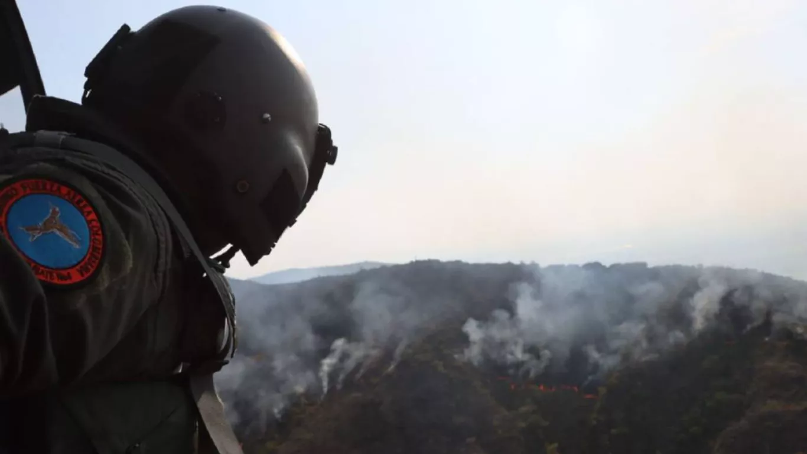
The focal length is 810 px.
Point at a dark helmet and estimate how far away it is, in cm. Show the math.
Position in the image: (223, 110)
Edges: (126, 26), (308, 200)
Span in pixels = √((308 - 126)² + (200 - 26)²) = 252 px
Physical span ≈ 28.7 cm
Depth = focal length × physical span / span in pixels = 810 × 28.7 / 252 = 92.2 cm
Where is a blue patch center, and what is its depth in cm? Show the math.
Position in the image: (48, 230)
Edges: (10, 207), (86, 253)
Span in pixels = √((86 - 10)² + (253 - 207)²) = 89 px
Physical span ≈ 6.6 cm
Depth = focal length × physical span / span in pixels = 810 × 6.6 / 89 = 60.1 cm
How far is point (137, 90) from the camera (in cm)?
87.5
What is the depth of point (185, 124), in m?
0.877
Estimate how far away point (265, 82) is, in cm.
95.9
